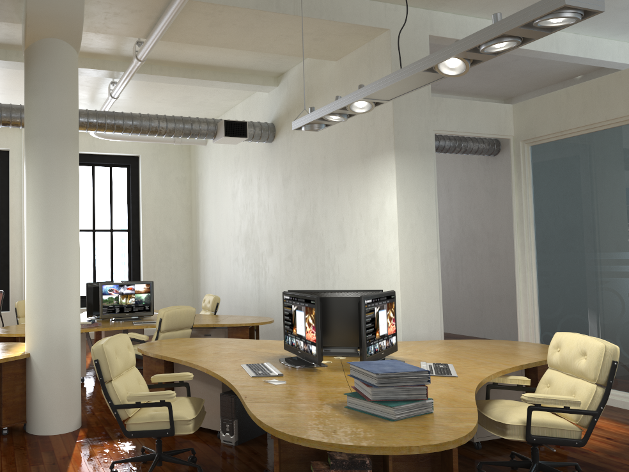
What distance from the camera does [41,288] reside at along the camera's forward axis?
191 inches

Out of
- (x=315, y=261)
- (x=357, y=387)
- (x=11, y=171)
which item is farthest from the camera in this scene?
(x=11, y=171)

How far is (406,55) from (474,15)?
1148 millimetres

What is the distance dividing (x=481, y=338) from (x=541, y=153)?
5320mm

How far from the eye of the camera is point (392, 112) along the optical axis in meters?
6.65

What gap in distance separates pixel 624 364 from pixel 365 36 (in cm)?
442

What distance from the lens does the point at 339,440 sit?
2627 millimetres

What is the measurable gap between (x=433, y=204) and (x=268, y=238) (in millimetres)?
3176

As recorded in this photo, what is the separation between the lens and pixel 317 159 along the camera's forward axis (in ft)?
26.2

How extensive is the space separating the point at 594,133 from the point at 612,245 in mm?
1215

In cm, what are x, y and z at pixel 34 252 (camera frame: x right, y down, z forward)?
(-257, 16, 488)

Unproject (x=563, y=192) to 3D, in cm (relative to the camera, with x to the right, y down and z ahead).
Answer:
(275, -50, 712)

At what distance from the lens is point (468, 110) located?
23.7 feet

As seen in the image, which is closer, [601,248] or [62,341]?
[62,341]

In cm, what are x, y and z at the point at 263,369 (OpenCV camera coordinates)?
(-38, 99, 422)

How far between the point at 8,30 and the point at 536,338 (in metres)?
7.34

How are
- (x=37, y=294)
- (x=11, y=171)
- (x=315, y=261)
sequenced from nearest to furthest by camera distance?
(x=37, y=294) → (x=315, y=261) → (x=11, y=171)

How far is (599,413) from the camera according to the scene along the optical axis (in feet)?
12.9

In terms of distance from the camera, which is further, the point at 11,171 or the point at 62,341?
the point at 11,171

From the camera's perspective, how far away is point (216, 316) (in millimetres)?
8375

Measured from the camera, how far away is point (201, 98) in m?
9.75

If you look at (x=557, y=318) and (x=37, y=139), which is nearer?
(x=37, y=139)

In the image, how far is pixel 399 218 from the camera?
6.62 m
